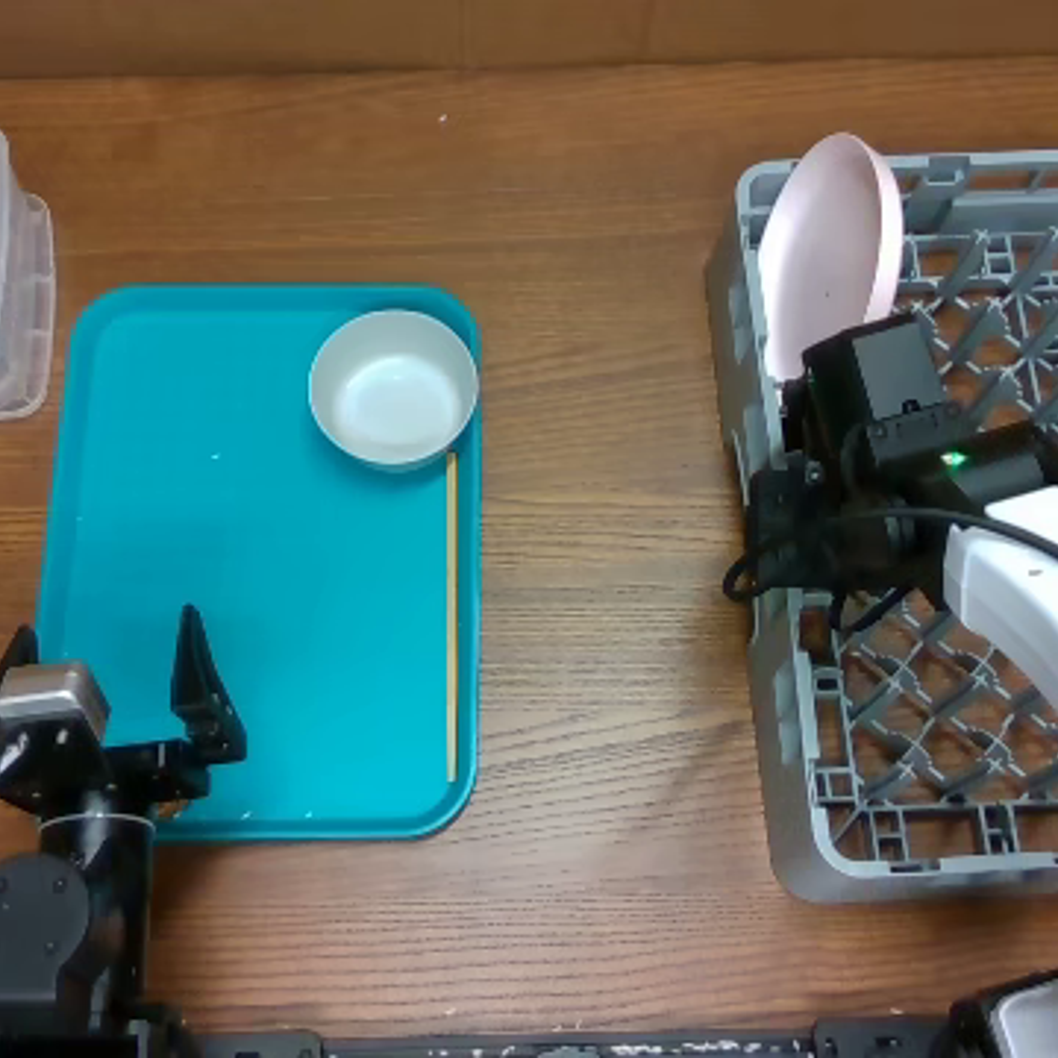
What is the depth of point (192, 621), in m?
0.741
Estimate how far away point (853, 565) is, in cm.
71.7
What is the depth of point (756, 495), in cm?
76.6
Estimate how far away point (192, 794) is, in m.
0.731
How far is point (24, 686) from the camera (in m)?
0.760
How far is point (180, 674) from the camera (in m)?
0.706
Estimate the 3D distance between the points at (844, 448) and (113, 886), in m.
0.429
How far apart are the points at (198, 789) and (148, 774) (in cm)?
3.7
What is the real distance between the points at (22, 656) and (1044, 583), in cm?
53.2
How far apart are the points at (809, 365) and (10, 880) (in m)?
0.458
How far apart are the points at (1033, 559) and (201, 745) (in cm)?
42.7
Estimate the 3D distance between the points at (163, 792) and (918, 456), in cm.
42.4
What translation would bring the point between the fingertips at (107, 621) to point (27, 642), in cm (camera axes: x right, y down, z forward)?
-4.6, 1.2, 0.3
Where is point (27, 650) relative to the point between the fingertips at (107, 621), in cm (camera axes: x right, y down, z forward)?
-4.5, 1.7, 0.2
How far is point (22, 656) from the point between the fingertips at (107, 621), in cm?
5.0
